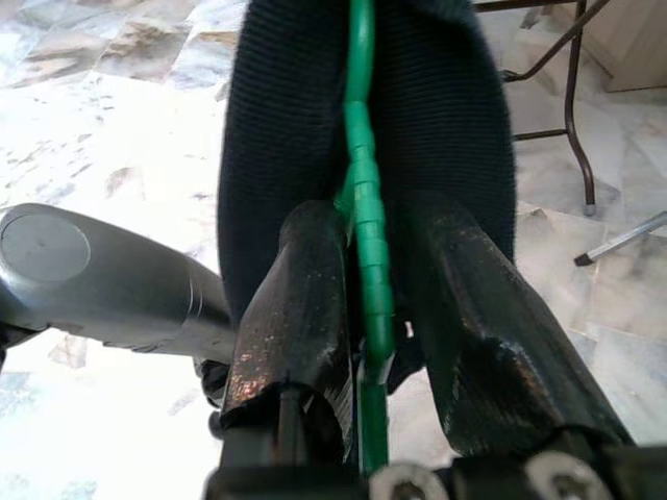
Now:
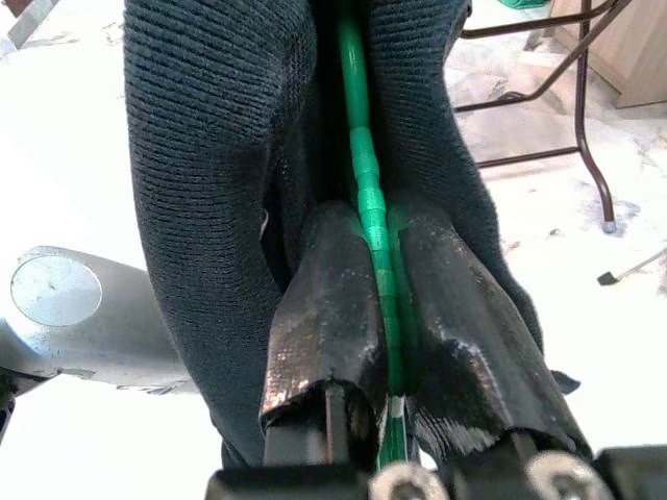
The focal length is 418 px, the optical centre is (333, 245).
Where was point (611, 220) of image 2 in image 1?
[591, 203]
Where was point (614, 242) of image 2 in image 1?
[593, 225]
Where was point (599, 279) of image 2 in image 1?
[576, 260]
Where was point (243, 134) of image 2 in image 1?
moved
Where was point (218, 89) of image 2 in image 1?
moved
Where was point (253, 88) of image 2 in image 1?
moved
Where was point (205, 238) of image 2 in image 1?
moved
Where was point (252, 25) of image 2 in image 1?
moved
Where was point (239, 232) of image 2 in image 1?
moved
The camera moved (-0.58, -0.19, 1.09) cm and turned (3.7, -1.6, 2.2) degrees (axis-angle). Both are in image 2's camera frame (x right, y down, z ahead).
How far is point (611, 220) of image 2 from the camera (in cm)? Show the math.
Match in image 1: (591, 203)
Lens distortion: small
Corrected for the turn = (591, 203) rotated by (-3.7, 1.6, -2.2) degrees = (605, 219)
Parallax in x = 605 - 611 = -6 px, too small to triangulate
Depth by eye: about 93.7 cm
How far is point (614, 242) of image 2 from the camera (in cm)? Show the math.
Match in image 1: (593, 225)
Lens distortion: small
Corrected for the turn = (593, 225) rotated by (-3.7, 1.6, -2.2) degrees = (609, 242)
Parallax in x = 609 - 614 = -5 px, too small to triangulate
Depth by eye: about 94.0 cm
